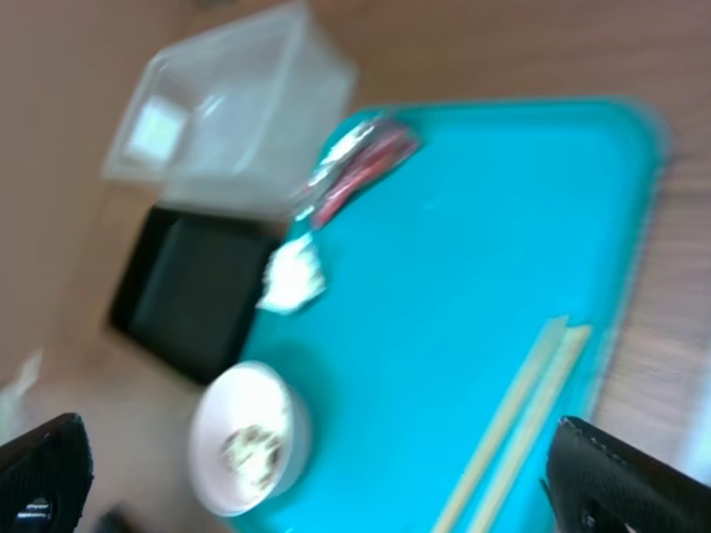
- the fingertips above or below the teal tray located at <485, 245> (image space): below
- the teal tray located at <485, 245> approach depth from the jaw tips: 27.6 cm
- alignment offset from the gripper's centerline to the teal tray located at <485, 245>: right 12.9 cm, then down 7.0 cm
